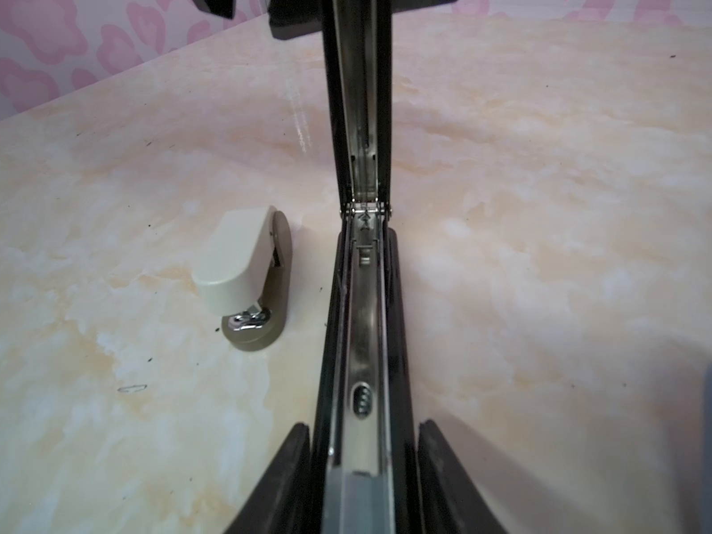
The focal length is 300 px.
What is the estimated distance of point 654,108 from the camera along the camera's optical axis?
22.1 cm

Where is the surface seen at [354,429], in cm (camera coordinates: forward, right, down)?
(8.0, 0.0, 4.1)

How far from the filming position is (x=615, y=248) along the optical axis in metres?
0.147

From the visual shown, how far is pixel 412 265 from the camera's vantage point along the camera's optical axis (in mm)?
154

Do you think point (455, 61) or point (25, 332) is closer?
point (25, 332)

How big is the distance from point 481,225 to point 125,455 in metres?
0.188

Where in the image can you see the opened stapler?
(365,323)

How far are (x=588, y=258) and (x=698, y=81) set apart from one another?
23.5cm

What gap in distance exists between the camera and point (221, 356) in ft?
0.443

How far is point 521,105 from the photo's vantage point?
0.803 feet

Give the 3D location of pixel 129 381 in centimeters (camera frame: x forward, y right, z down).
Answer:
(13.3, -9.9, 4.7)

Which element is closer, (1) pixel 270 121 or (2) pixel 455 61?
(1) pixel 270 121

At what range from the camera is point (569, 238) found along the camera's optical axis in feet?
0.505

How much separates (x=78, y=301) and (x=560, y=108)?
0.350 meters

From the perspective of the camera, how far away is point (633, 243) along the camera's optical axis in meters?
0.147

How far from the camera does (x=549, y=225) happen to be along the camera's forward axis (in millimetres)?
161

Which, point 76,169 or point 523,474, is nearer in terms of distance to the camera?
point 523,474

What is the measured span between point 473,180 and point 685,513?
0.532 ft
